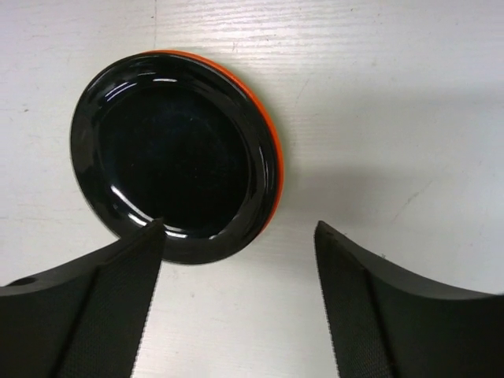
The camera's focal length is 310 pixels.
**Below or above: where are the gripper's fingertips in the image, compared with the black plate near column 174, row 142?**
The gripper's fingertips appear below the black plate near column 174, row 142 in the image.

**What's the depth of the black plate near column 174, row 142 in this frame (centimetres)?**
Around 21.2 cm.

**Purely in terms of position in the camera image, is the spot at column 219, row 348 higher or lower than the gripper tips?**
The spot at column 219, row 348 is lower in the camera image.

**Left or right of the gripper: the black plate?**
I'd say left.

